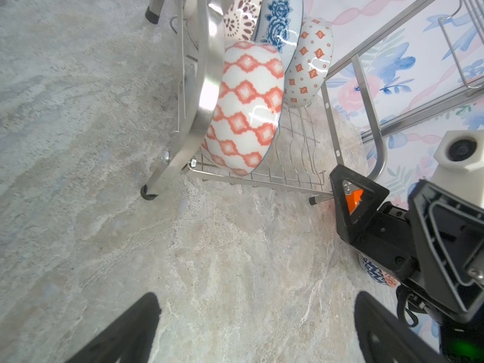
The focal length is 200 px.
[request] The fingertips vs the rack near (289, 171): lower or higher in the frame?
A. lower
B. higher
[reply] A
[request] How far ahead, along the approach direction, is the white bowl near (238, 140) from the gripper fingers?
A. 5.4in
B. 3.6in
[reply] B
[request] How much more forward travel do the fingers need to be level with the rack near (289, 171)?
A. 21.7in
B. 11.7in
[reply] B
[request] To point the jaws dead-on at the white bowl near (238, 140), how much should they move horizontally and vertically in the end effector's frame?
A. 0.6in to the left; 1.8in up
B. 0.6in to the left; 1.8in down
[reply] A
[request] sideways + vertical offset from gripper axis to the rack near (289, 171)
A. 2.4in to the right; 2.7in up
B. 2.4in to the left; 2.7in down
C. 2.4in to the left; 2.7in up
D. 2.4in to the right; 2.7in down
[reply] D
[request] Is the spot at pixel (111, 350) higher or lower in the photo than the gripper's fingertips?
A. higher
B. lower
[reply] B
